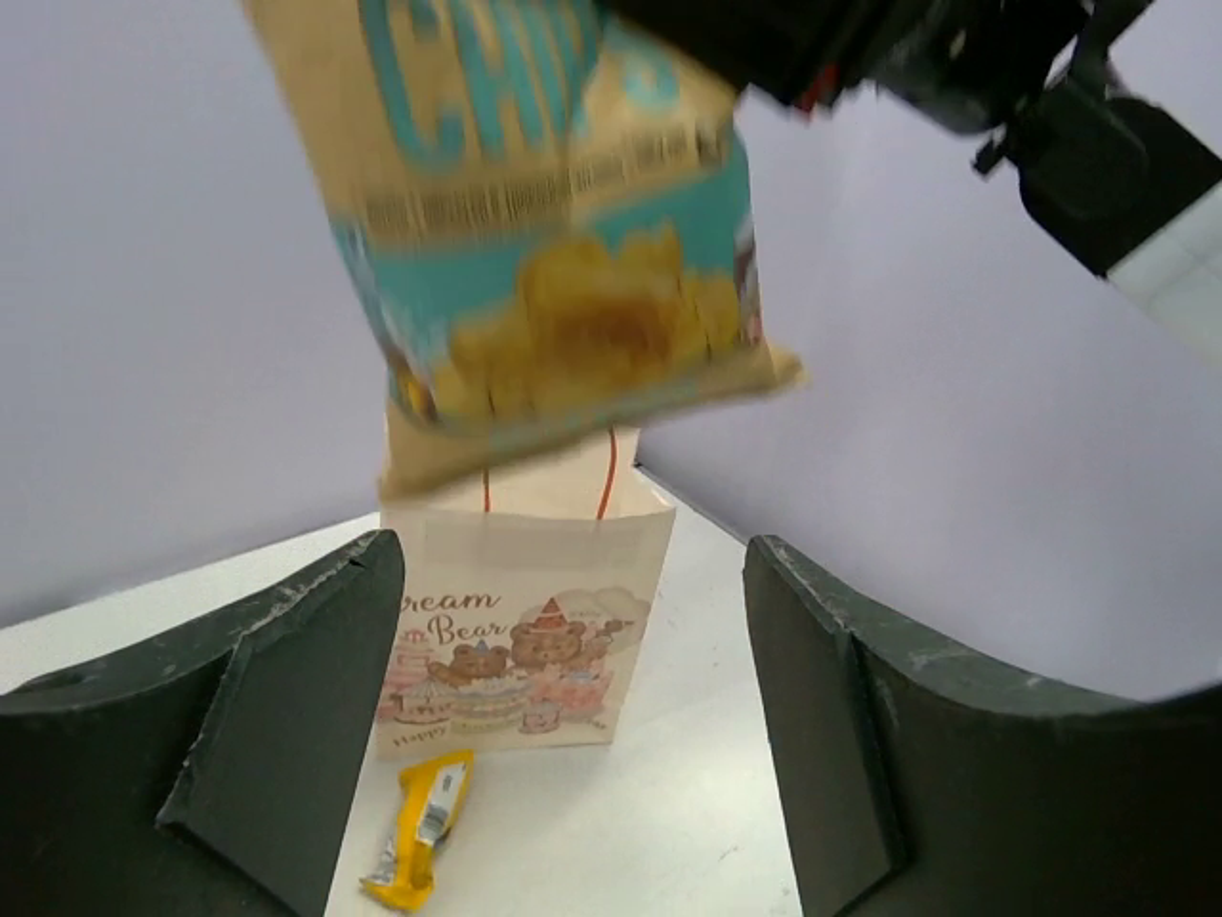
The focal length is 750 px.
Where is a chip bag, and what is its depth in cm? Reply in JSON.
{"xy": [531, 167], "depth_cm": 25.2}
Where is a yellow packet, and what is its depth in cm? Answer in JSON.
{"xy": [401, 883], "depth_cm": 52.0}
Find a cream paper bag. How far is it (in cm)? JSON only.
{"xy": [537, 558], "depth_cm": 51.9}
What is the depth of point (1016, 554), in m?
0.77
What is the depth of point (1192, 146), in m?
0.29
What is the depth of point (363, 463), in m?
0.87
